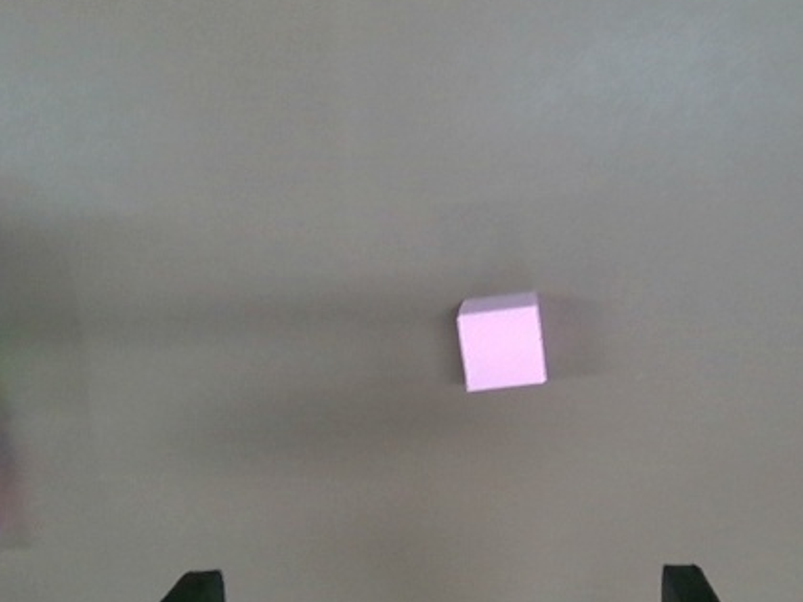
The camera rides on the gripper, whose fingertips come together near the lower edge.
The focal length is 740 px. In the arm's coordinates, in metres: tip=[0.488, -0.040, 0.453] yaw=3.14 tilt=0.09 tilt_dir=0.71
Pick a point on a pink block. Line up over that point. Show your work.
Pink block: pixel (499, 327)
Where the gripper would land: (513, 286)
Offset right in the image ≈ -0.009 m
Offset up in the image ≈ -0.023 m
Image right, in the arm's axes = (cos(yaw), sin(yaw)) = (cos(3.14), sin(3.14)) = (-1.000, 0.002)
Image up, in the arm's axes = (-sin(yaw), cos(yaw)) = (-0.002, -1.000)
Move = offset right × image right + offset up × image up = -0.009 × (-1.000, 0.002) + (-0.023) × (-0.002, -1.000) = (0.009, 0.023) m
Goal = tip + move = (0.488, -0.040) + (0.009, 0.023) = (0.497, -0.017) m
Length of the move = √(0.009² + 0.023²) = 0.025 m
Lined up before the move (within 0.02 m)? 0.025 ≥ 0.02, so no
